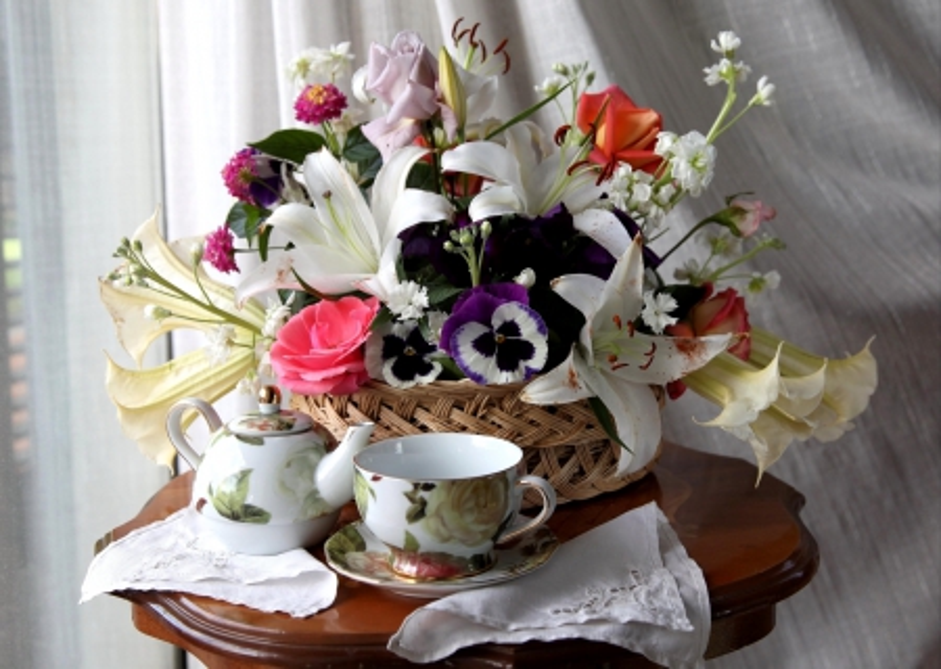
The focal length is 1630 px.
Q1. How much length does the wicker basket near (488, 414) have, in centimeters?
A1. 26.5cm

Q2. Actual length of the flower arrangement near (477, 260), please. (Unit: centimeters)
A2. 54.8cm

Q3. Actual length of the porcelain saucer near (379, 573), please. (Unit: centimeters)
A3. 14.9cm

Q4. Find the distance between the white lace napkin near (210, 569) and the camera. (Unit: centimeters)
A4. 110.6cm

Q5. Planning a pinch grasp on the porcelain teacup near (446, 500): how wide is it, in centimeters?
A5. 12.9cm

